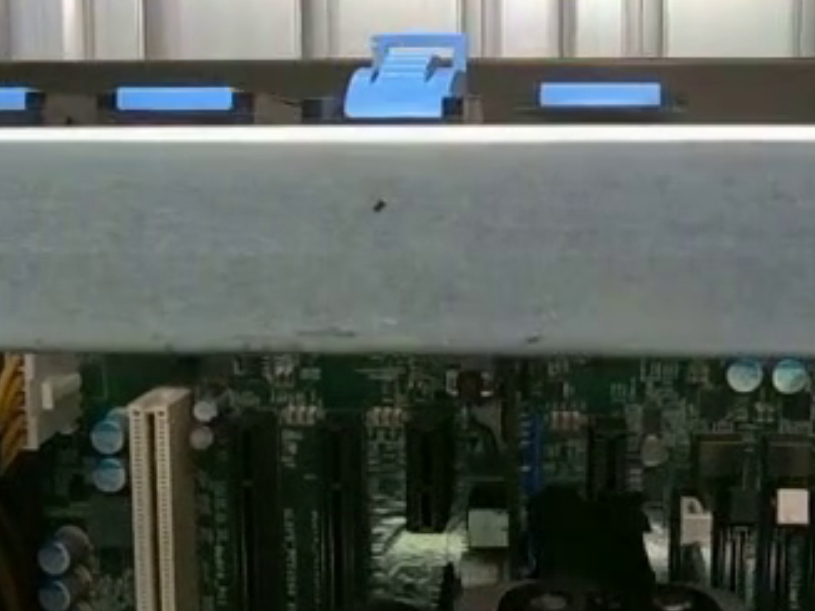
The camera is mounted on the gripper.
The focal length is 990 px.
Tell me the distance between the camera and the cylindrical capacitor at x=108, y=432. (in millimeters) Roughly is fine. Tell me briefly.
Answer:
Somewhere near 223 millimetres.
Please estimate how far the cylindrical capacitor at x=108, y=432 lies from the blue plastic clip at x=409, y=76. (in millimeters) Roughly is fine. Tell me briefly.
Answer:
Approximately 157 millimetres.
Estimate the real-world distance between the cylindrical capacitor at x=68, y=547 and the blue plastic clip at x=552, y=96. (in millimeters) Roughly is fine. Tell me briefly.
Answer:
~195 millimetres
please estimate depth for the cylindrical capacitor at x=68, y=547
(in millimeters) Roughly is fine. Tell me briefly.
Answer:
Roughly 228 millimetres.
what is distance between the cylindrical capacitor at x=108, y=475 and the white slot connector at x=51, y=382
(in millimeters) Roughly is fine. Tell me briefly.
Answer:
It comes to 27 millimetres.
